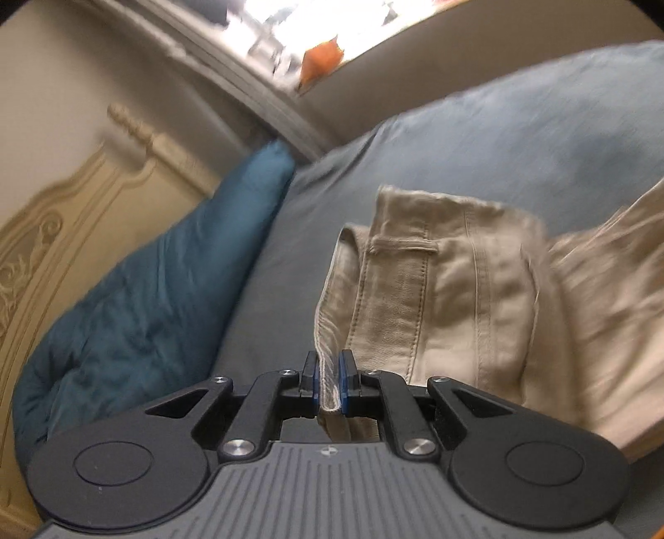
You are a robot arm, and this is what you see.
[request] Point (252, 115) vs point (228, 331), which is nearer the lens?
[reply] point (228, 331)
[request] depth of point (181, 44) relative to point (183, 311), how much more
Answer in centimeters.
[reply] 34.1 cm
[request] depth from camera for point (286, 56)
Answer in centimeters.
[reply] 138.8 cm
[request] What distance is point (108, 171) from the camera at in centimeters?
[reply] 92.8 cm
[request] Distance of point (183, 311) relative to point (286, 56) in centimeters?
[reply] 152.9 cm
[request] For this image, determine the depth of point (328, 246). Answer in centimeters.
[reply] 56.6 cm
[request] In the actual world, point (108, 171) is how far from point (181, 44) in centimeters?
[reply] 67.8 cm
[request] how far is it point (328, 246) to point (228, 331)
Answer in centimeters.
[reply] 29.6 cm
